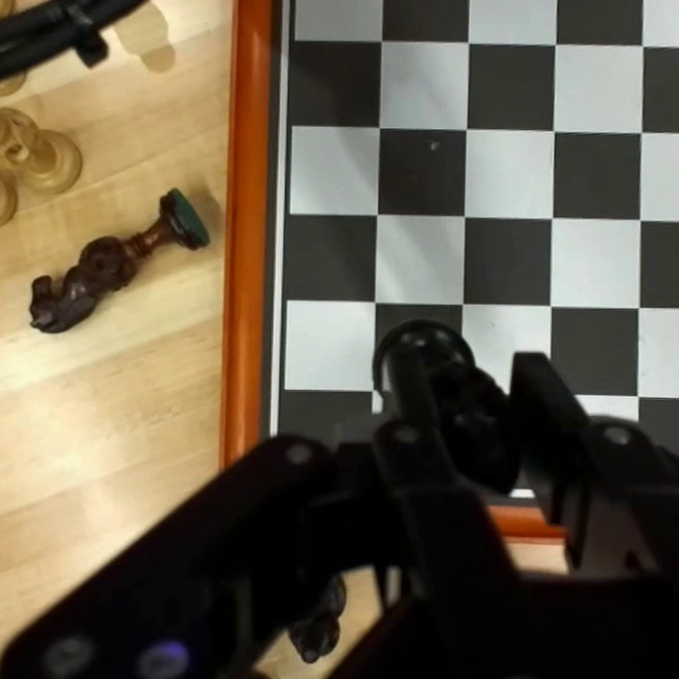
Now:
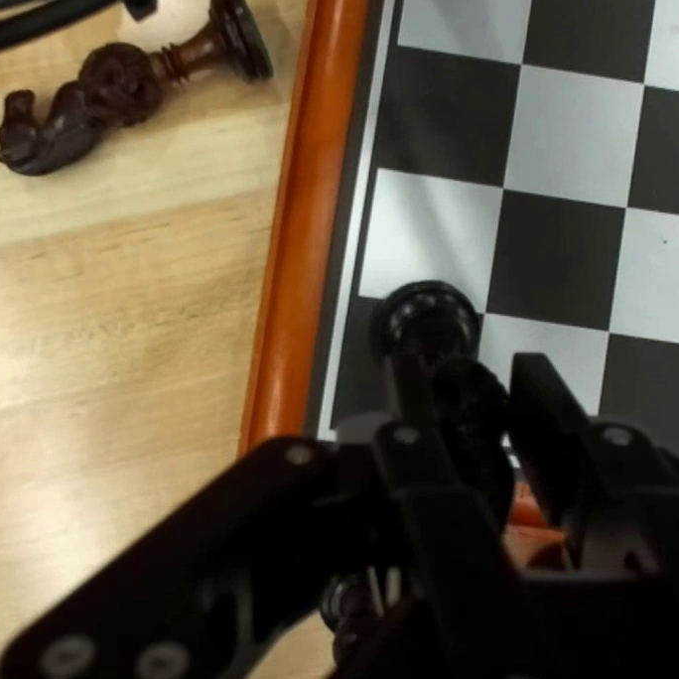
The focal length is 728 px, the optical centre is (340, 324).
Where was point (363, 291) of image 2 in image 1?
[288, 385]
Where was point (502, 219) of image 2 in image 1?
[377, 324]
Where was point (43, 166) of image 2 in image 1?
[62, 325]
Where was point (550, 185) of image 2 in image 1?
[407, 295]
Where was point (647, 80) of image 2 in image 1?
[466, 214]
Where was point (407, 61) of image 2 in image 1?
[298, 223]
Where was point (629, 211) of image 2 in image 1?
[465, 307]
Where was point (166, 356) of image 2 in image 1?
[163, 443]
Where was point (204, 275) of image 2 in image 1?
[182, 383]
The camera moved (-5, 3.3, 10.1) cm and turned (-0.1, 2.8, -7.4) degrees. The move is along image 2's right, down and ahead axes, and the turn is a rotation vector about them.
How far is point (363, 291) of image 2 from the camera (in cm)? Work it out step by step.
In image 1: (288, 385)
Lens distortion: small
Without the rotation = (288, 385) rotated by (0.1, -2.8, 7.4) degrees = (245, 374)
Shift in x = 245 - 363 = -118 px
Pixels from centre = 245 - 340 = -95 px
Depth = (focal length * move right - pixels from centre * move ahead) / shift = (728 * (-5) - (-95) * 10.1) / (-118) = (-3640 - (-959.5)) / (-118) = -2680.5 / (-118) = 22.7 cm
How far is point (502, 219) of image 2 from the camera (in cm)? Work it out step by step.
In image 1: (377, 324)
Lens distortion: small
Without the rotation = (377, 324) rotated by (0.1, -2.8, 7.4) degrees = (341, 325)
Shift in x = 341 - 502 = -161 px
Pixels from centre = 341 - 340 = 1 px
Depth = (focal length * move right - pixels from centre * move ahead) / shift = (728 * (-5) - 1 * 10.1) / (-161) = (-3640 - 10.1) / (-161) = -3650.1 / (-161) = 22.7 cm
